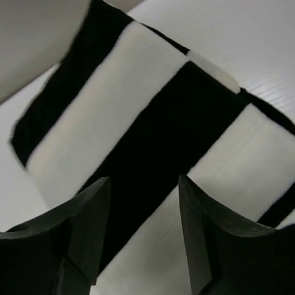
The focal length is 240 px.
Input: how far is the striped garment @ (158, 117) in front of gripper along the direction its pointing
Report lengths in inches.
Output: 2.6
